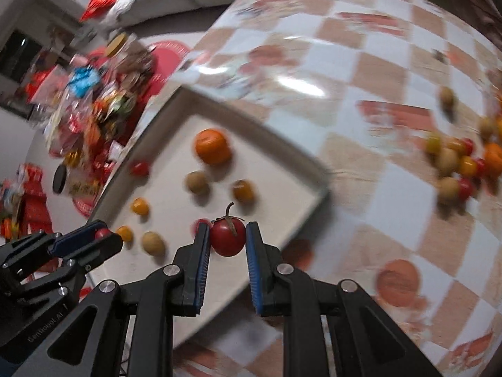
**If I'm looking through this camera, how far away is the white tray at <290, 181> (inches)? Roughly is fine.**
The camera is 8 inches from the white tray at <290, 181>.

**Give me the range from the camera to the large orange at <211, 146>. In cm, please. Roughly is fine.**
20 centimetres from the camera.

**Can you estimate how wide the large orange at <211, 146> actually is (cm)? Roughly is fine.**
Something like 3 centimetres.

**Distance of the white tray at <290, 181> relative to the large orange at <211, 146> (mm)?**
Somewhere around 81 millimetres.

